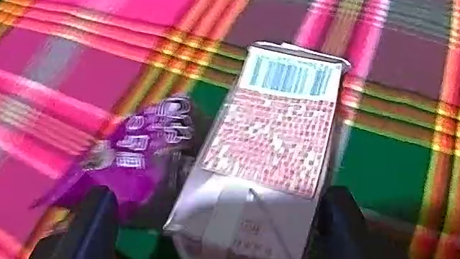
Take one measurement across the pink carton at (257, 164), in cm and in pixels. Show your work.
Real size: about 3.6 cm
Edges: (205, 141), (321, 192)
Size in the image = sqrt((321 - 205)^2 + (192 - 141)^2) = 127 px
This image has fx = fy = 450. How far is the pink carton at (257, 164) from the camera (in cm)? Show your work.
Depth = focal length * real size / size in the image = 450 * 3.6 / 127 = 12.8 cm
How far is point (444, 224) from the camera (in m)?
0.15
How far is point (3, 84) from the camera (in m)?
0.24
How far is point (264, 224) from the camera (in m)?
0.11
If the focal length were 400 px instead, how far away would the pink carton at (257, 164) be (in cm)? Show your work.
Depth = focal length * real size / size in the image = 400 * 3.6 / 127 = 11.3 cm
